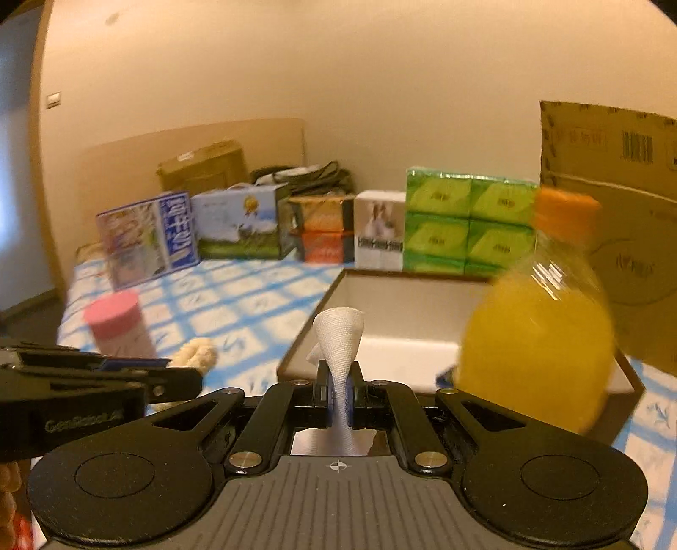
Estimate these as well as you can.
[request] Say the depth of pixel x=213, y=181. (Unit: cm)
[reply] approximately 129.7cm
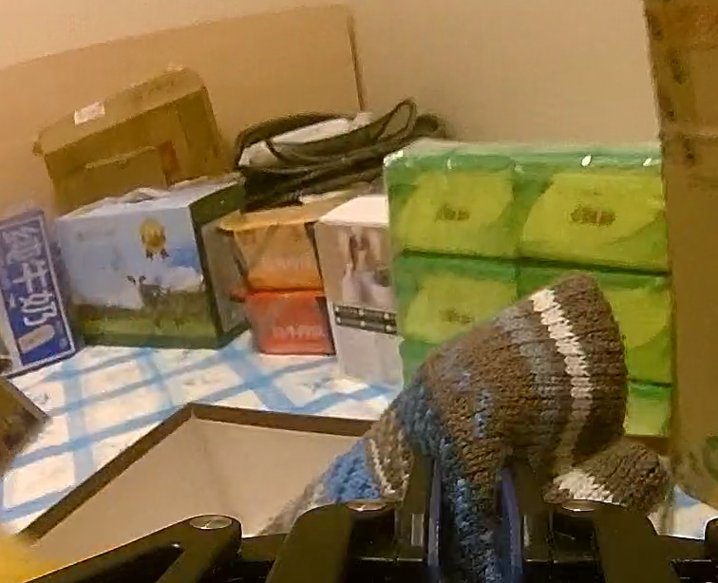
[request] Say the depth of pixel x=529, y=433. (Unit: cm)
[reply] approximately 13.2cm
